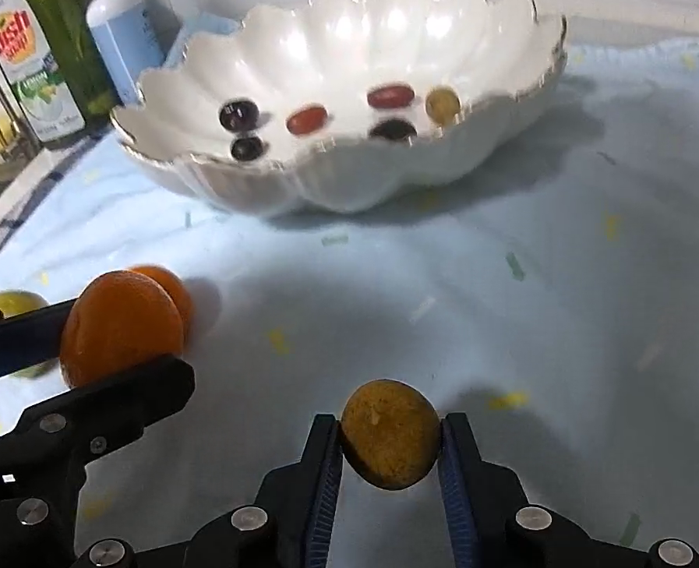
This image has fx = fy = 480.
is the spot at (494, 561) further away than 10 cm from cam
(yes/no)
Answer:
No
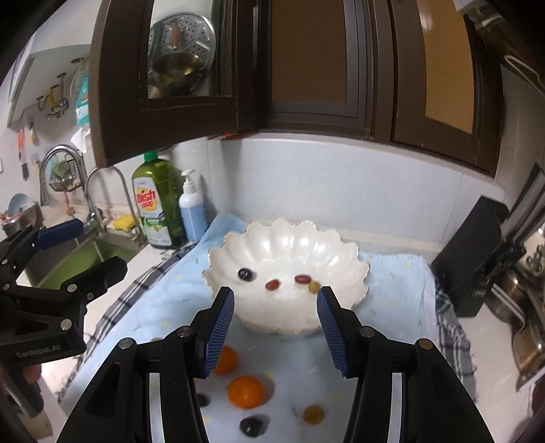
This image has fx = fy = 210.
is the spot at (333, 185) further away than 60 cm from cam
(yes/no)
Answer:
No
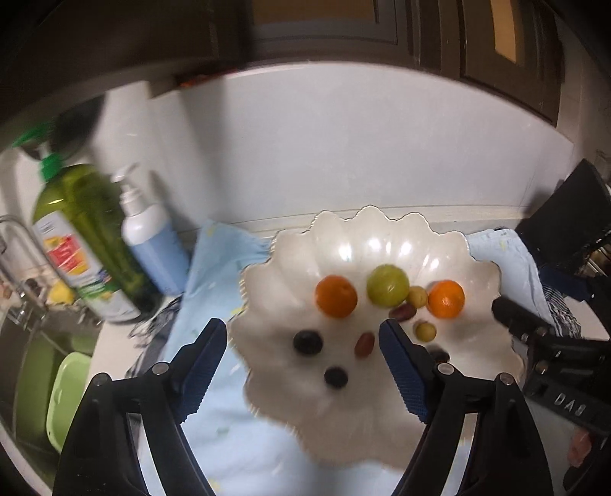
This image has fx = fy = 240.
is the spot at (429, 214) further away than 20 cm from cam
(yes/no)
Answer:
Yes
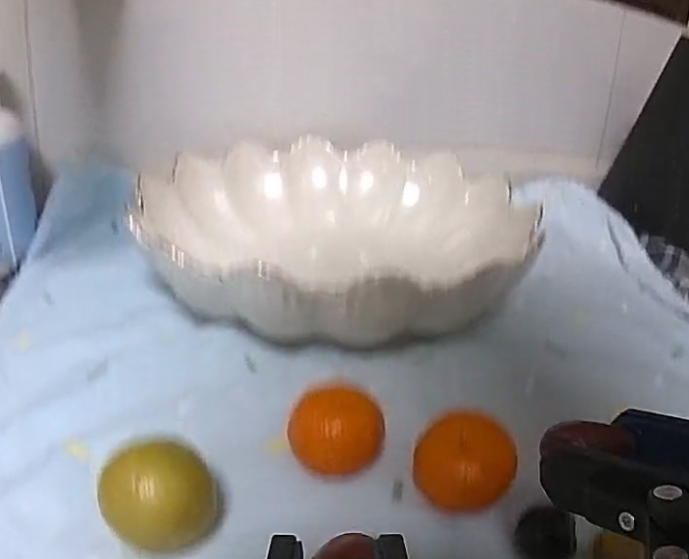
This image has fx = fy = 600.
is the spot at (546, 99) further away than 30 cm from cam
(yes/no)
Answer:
Yes
